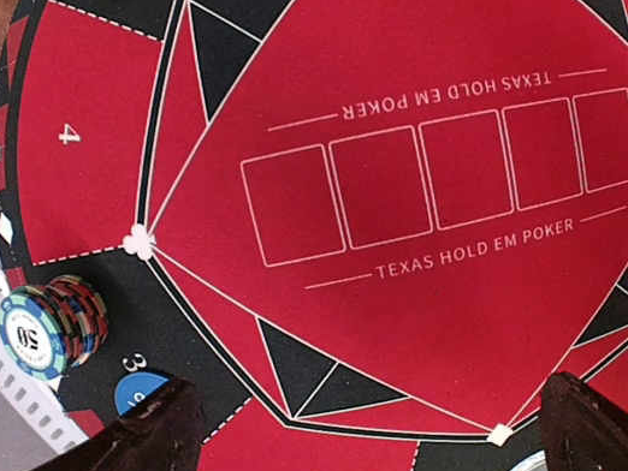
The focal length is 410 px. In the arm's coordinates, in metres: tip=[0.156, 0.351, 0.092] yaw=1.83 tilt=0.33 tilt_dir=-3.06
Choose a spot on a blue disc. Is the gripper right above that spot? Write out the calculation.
Blue disc: at (135, 387)
Spot straight below the gripper: (358, 298)
Gap right in the image: about -0.113 m
Gap up in the image: about -0.050 m
Image right, in the arm's axes = (cos(yaw), sin(yaw)) = (cos(1.83), sin(1.83)) = (-0.256, 0.967)
Image up, in the arm's axes = (-sin(yaw), cos(yaw)) = (-0.967, -0.256)
Move = gap right * image right + gap up * image up = -0.113 * (-0.256, 0.967) + (-0.050) * (-0.967, -0.256) = (0.077, -0.096) m
Goal = tip + move = (0.156, 0.351) + (0.077, -0.096) = (0.233, 0.255) m
Length of the move = sqrt(0.077^2 + (-0.096)^2) = 0.123 m
Lined up (within 0.02 m)? 0.123 >= 0.02, so no
